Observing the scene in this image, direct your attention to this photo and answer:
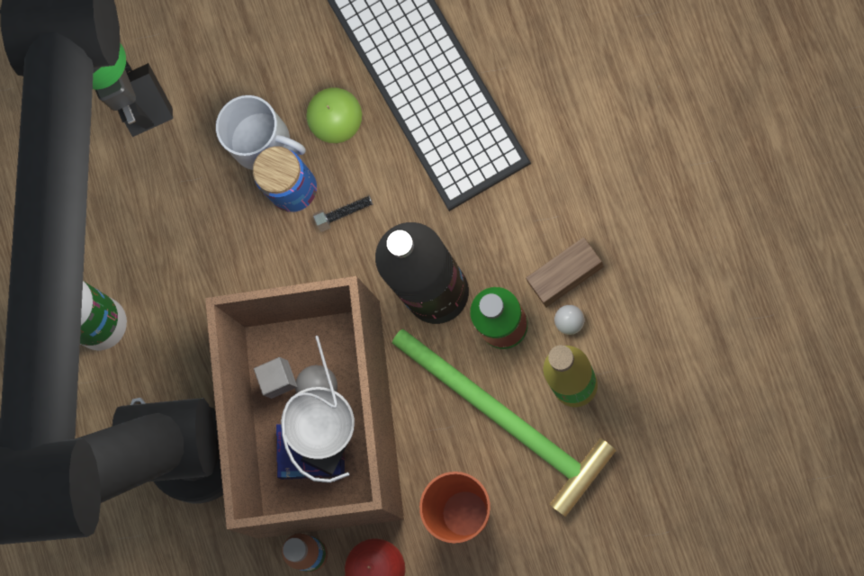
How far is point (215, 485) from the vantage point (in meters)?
2.620

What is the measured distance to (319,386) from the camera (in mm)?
2602

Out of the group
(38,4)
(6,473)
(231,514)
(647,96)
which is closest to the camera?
(6,473)

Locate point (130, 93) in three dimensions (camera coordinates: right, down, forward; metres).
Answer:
(-0.370, -0.239, 2.402)

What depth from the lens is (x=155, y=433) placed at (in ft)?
7.720

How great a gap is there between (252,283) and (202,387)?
158 millimetres

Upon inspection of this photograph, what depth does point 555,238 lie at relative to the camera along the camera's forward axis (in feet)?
8.704

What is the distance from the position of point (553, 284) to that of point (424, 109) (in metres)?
0.314

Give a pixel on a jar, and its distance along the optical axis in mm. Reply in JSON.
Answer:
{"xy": [284, 179], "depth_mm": 2607}

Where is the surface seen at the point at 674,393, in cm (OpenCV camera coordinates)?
(32.1, 14.0, 258.8)

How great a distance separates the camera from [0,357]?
8.982ft

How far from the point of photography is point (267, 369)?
2590mm

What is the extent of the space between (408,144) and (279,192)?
0.209m

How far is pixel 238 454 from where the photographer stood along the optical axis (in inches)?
100.04

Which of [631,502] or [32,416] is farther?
[631,502]

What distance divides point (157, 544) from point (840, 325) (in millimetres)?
960

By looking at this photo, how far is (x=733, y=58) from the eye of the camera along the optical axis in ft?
8.742

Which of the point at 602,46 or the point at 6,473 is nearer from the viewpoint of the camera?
the point at 6,473
